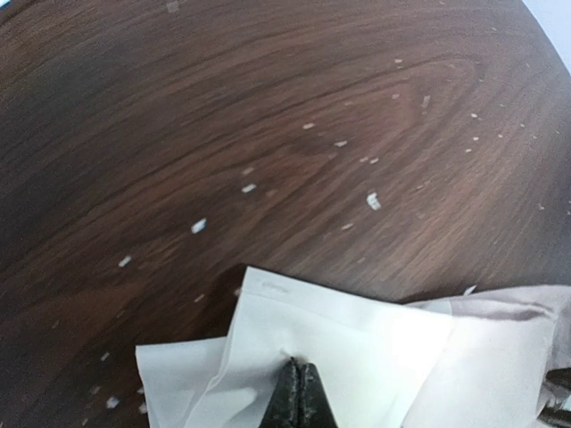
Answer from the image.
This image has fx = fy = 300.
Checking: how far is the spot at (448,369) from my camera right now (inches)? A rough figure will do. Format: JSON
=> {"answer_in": 5}
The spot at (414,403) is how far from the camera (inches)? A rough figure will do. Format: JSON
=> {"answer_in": 4}
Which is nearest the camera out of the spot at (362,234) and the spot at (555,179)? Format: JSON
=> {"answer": "spot at (362,234)"}
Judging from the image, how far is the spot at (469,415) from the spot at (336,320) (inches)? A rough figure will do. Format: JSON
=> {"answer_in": 4}
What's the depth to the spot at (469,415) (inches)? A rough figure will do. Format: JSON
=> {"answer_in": 5}
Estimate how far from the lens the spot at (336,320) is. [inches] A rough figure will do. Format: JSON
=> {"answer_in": 4}
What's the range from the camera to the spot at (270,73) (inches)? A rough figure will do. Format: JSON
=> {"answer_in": 4}
